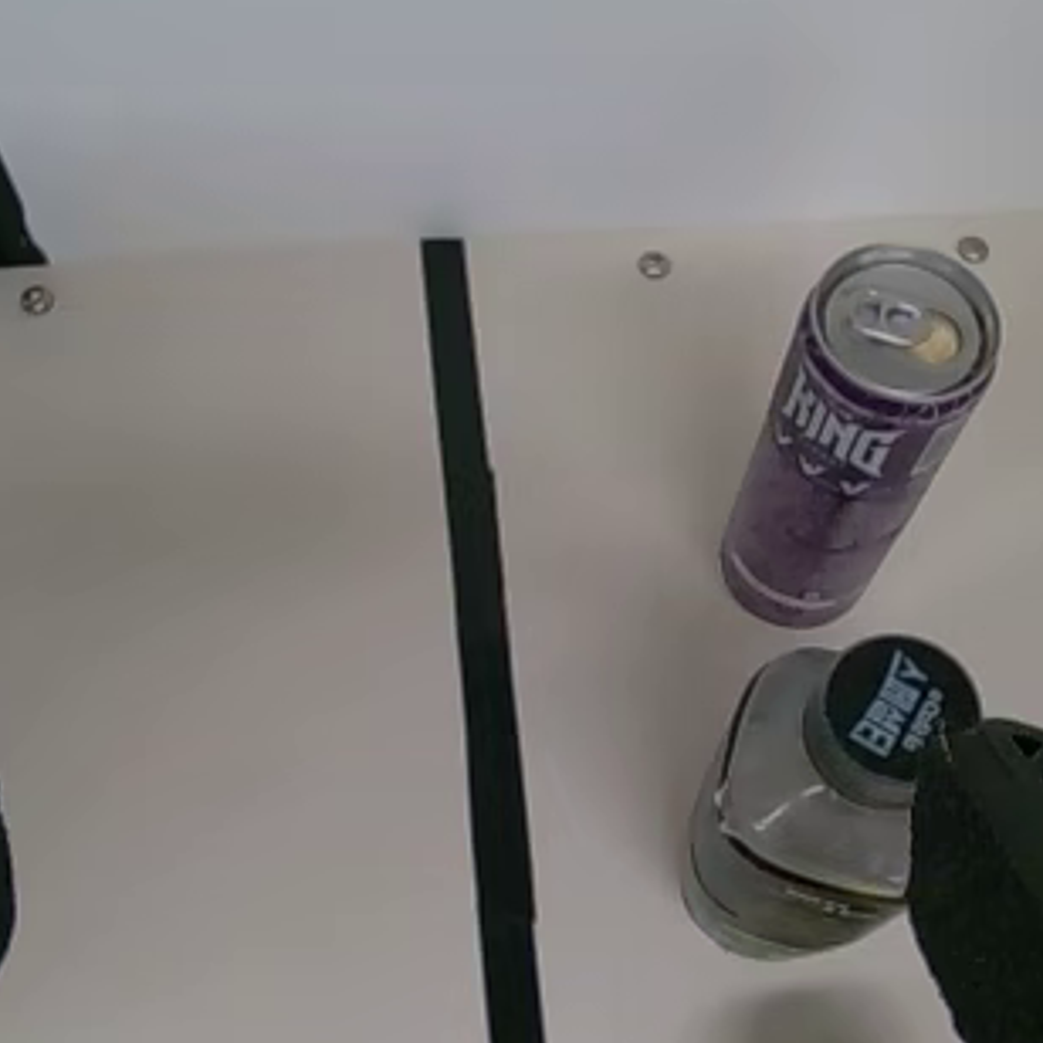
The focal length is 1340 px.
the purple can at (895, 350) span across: 51 mm.
